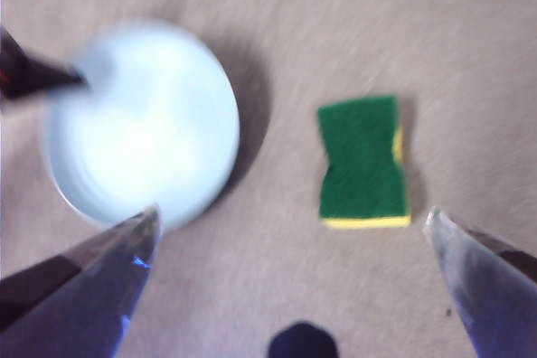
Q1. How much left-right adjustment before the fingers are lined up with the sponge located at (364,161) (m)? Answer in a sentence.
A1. The lateral move that lines the hand up with the sponge located at (364,161) is 0.053 m to the right.

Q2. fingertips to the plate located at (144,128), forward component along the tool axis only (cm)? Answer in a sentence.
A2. Along the gripper's pointing direction, the plate located at (144,128) lies ahead of the fingertips by 29.3 cm.

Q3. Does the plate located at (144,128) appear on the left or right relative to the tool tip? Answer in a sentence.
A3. The side of the gripper that the plate located at (144,128) is on is the left.

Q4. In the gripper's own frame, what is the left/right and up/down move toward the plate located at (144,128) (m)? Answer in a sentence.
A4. To line the gripper up with the plate located at (144,128) in its own frame, it should move 0.161 m to the left and 0.073 m down.

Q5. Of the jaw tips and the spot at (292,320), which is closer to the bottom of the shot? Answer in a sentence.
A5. The spot at (292,320) is closer to the bottom edge than the jaw tips.

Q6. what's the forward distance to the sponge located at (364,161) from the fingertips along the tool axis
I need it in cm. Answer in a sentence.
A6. The along-axis distance from the fingertips to the sponge located at (364,161) works out to 17.2 cm.

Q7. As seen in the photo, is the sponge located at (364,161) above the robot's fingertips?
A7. Yes.

